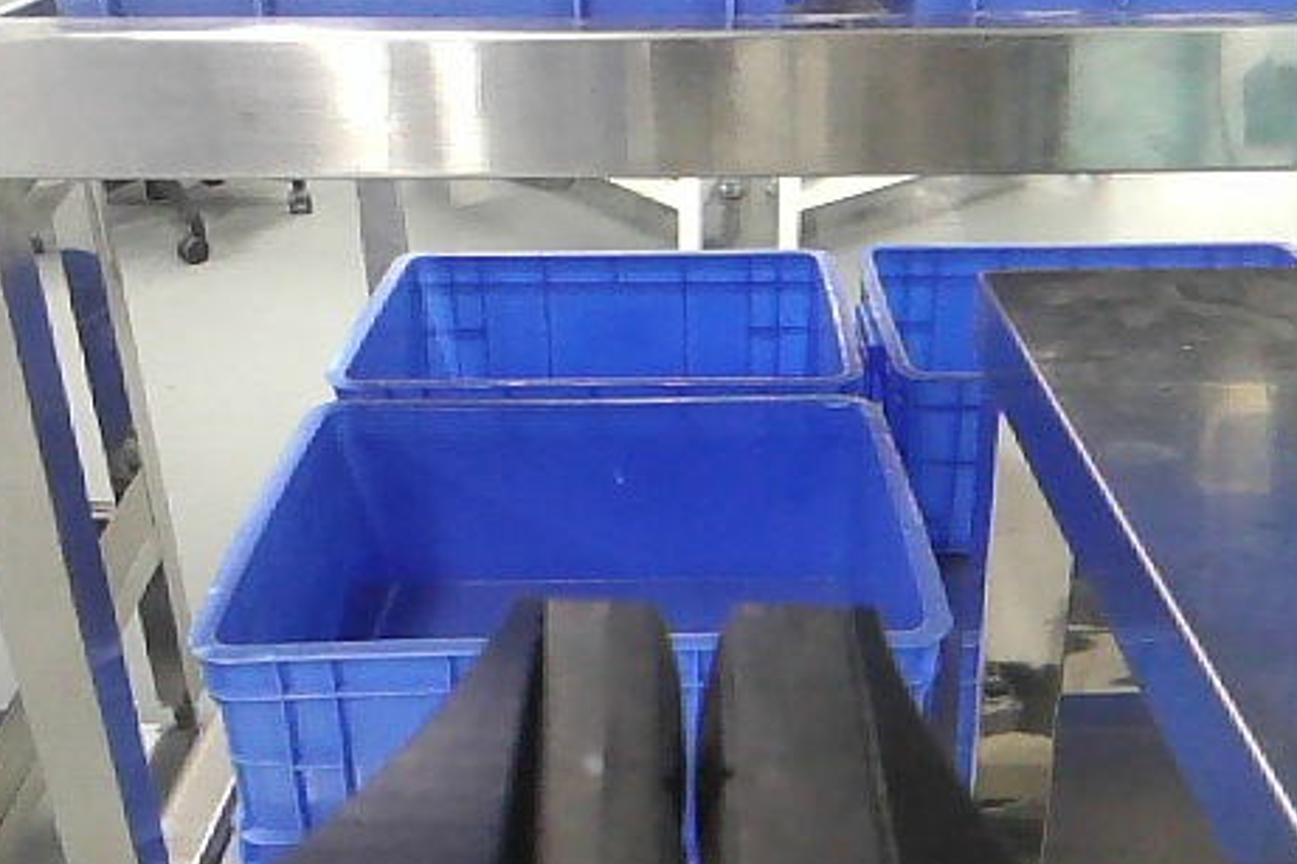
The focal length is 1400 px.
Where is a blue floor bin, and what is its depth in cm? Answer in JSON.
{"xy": [409, 516], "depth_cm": 103.4}
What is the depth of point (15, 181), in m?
0.584
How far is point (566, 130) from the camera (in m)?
0.551
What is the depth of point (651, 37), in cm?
53.7
